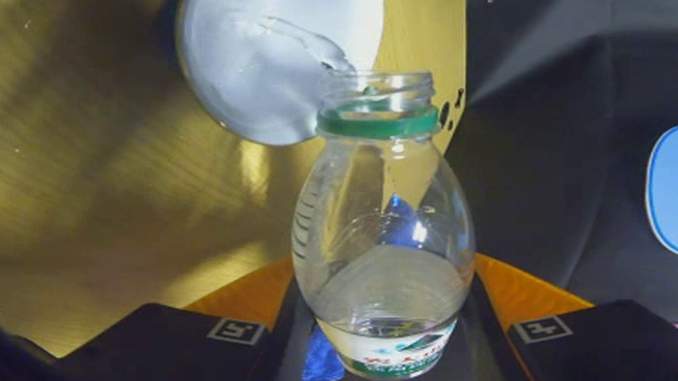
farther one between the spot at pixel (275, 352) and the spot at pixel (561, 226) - The spot at pixel (561, 226).
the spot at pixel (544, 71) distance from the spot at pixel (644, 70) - 19 centimeters.
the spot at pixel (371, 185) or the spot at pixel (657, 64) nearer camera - The spot at pixel (371, 185).
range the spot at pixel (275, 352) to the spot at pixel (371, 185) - 6 centimeters.
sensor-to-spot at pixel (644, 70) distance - 32 centimeters.
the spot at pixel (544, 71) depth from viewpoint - 45 centimeters.
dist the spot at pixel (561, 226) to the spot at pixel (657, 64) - 36 centimeters.
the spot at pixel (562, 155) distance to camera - 43 centimeters.
